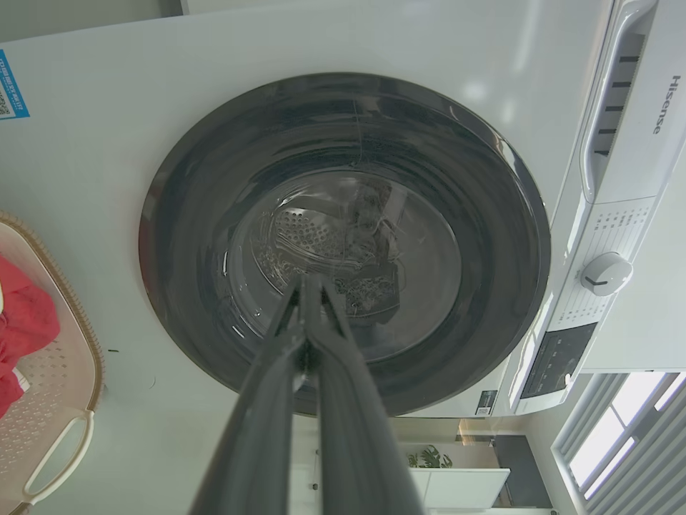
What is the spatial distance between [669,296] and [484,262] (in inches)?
12.76

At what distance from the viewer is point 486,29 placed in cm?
34.3

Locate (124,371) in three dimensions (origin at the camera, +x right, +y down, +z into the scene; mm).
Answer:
(-391, 205, 579)

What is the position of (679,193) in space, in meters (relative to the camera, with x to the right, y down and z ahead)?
(0.404, -0.077, 0.453)

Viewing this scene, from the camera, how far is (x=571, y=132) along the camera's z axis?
1.259 ft

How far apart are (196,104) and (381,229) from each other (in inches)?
10.20

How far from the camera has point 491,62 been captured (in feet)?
1.167

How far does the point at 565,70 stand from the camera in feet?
1.177

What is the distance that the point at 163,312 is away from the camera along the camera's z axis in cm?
45.7

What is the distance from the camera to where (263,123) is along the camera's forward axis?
354 mm

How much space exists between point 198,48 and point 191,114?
64mm

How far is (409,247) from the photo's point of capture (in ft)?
1.526

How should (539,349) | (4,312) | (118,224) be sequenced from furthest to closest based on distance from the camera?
(539,349) → (118,224) → (4,312)

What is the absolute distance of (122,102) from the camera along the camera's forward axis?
1.190ft

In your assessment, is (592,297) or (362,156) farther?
(592,297)

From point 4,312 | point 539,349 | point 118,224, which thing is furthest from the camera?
point 539,349

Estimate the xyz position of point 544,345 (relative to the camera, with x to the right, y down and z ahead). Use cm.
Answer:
(30.3, 13.3, 55.2)

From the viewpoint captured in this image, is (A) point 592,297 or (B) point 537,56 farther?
(A) point 592,297

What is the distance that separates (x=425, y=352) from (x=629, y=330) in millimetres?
323

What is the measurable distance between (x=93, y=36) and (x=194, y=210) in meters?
0.201

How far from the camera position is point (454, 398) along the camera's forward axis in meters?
0.573

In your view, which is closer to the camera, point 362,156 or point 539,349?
point 362,156

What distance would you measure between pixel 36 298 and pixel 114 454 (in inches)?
20.15
